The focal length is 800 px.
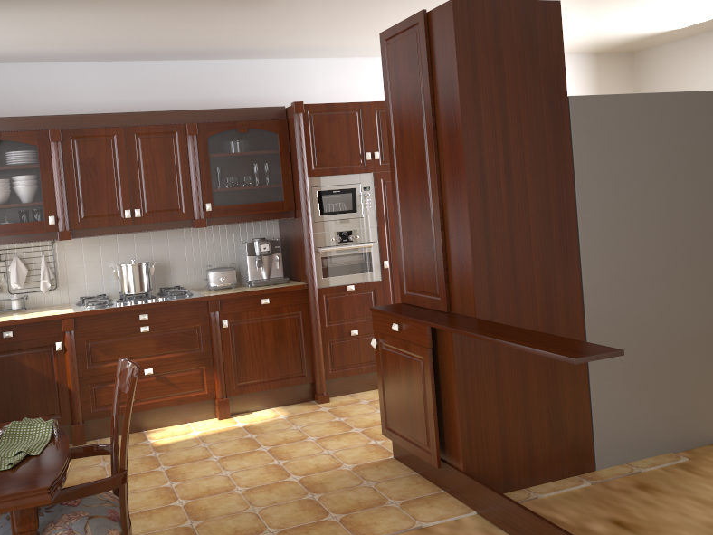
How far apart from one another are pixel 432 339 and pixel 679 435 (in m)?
1.37

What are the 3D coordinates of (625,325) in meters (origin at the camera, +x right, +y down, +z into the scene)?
(1.28, 0.27, 3.84)

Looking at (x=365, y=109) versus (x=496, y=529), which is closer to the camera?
(x=496, y=529)

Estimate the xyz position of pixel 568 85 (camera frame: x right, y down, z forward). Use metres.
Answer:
(1.83, -1.57, 6.86)

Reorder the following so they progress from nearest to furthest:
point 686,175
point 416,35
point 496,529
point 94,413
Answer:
point 496,529
point 416,35
point 686,175
point 94,413

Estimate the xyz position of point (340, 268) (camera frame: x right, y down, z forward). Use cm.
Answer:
(-11, 0, 554)

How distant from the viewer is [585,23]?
5526 mm

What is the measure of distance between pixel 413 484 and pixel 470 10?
7.17ft

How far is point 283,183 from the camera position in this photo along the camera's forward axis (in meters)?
5.47

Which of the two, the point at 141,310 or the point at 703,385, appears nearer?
the point at 703,385

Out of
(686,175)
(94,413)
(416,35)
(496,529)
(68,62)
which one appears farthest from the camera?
(68,62)

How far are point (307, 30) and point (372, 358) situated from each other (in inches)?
89.9

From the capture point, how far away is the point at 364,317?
5.63 meters

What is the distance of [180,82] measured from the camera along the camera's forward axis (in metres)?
5.63

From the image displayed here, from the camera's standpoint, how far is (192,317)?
17.0ft

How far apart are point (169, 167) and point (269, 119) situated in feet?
2.50

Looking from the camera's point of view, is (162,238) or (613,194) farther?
(162,238)

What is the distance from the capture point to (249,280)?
18.1 feet

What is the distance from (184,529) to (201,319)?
1872 millimetres

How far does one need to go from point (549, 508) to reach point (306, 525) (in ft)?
3.39

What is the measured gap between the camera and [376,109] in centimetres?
558

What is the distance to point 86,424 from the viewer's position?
16.3 ft

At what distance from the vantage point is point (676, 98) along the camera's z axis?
389 centimetres
